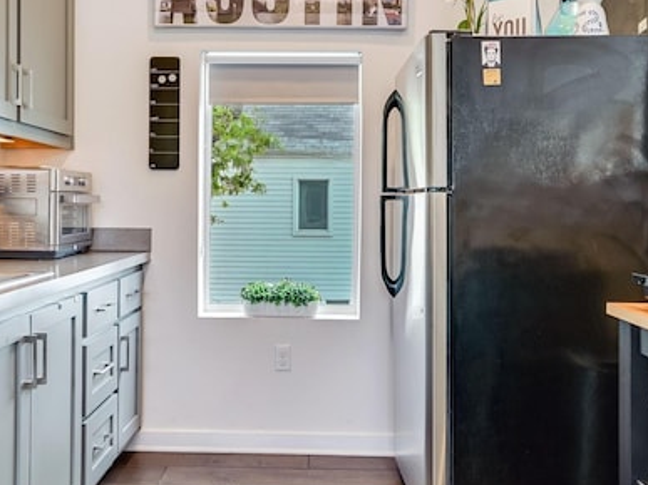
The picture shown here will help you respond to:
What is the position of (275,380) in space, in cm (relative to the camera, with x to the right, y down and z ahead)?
(-23, 64, 275)

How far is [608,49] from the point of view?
1849 millimetres

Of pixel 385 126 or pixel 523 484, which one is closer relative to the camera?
pixel 523 484

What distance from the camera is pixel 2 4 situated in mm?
1984

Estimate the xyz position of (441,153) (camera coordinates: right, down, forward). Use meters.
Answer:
(0.37, -0.29, 1.85)

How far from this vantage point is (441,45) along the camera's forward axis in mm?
1832

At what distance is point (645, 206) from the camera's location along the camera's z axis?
1.88m

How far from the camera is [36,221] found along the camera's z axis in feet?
7.48

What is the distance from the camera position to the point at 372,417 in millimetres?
2755

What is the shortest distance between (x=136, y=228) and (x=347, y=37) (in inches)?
52.1

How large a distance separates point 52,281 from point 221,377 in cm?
121

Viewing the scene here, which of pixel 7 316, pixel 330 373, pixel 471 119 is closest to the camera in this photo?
pixel 7 316

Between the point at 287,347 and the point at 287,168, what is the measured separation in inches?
33.6

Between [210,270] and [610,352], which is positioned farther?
[210,270]

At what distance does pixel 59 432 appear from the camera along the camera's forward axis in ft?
5.96

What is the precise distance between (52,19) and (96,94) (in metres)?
0.38

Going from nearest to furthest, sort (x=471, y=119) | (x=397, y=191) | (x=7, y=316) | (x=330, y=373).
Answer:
(x=7, y=316) → (x=471, y=119) → (x=397, y=191) → (x=330, y=373)

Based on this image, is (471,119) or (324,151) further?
(324,151)

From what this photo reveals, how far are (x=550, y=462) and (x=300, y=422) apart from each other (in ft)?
3.89

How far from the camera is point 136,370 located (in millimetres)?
2657

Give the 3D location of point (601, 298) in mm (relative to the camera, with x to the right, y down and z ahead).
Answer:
(878, 175, 1895)

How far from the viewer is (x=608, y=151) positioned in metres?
1.87

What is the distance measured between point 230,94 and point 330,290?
1.06 metres
